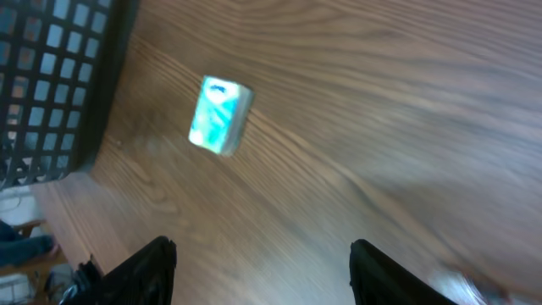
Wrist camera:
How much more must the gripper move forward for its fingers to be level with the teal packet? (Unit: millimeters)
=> Approximately 208 mm.
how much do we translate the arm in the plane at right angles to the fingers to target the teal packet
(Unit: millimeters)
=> 47 mm left and 1 mm up.
